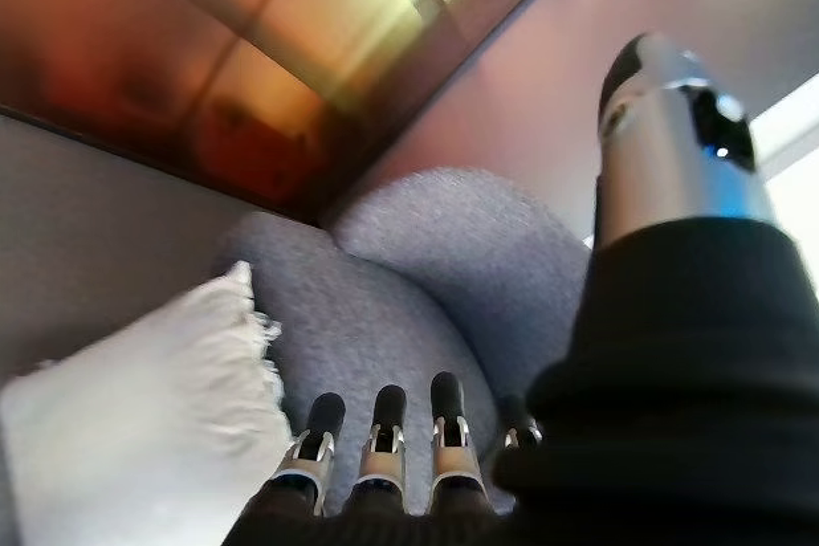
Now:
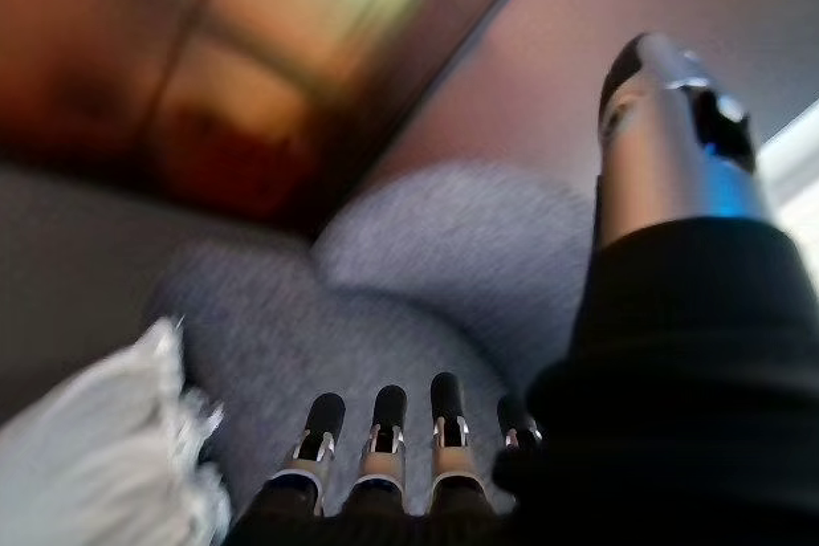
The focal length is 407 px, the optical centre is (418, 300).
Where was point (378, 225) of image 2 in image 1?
[384, 211]
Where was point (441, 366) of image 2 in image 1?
[426, 324]
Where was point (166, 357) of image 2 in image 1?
[246, 285]
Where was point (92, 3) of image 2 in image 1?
[160, 15]
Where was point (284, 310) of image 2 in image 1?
[317, 266]
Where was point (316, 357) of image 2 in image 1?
[339, 299]
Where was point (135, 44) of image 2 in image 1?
[190, 50]
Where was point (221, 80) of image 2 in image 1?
[255, 83]
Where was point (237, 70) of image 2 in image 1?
[269, 76]
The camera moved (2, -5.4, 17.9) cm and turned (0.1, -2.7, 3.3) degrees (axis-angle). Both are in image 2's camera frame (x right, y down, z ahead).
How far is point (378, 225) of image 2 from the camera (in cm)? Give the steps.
Match in image 1: (384, 211)
Lens distortion: small
Corrected for the turn = (384, 211) rotated by (-0.1, 2.7, -3.3) degrees = (398, 214)
Parallax in x = 398 - 378 = 20 px
Pixels from centre = 398 - 418 = -20 px
Depth = (focal length · move right - pixels from centre · move ahead) / parallax = (407 · 2 - (-20) · 17.9) / 20 = (814 - (-358)) / 20 = 1172 / 20 = 58.6 cm
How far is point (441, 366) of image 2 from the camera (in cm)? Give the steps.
Match in image 1: (426, 324)
Lens distortion: small
Corrected for the turn = (426, 324) rotated by (-0.1, 2.7, -3.3) degrees = (447, 324)
Parallax in y = 324 - 366 = -42 px
Pixels from centre = 324 - 300 = 24 px
Depth = (focal length · move down - pixels from centre · move ahead) / parallax = (407 · (-5.4) - 24 · 17.9) / (-42) = (-2197.8 - 429.6) / (-42) = -2627.4 / (-42) = 62.6 cm
